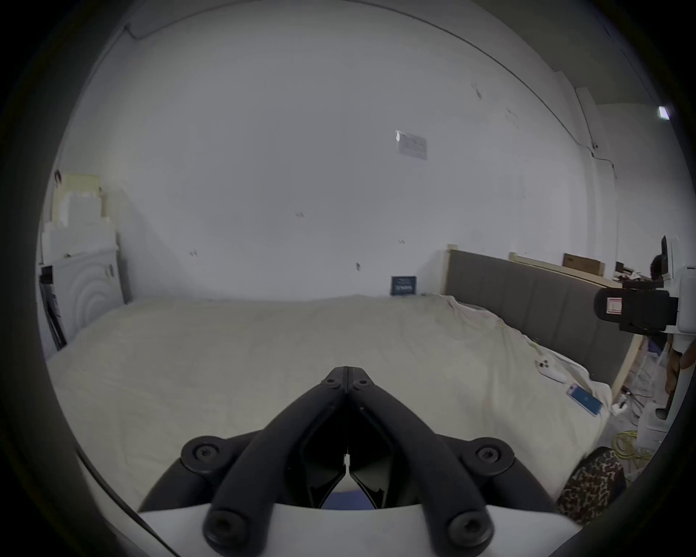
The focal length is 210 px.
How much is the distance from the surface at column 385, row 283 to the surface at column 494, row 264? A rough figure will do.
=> 64 cm.
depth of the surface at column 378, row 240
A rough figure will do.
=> 119 cm.
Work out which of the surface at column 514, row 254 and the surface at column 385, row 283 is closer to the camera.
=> The surface at column 385, row 283.
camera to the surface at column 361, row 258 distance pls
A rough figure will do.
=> 119 cm.
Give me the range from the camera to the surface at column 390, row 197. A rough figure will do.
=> 114 cm.
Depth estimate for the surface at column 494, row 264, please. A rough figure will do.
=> 83 cm.
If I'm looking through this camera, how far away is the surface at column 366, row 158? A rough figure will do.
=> 106 cm.
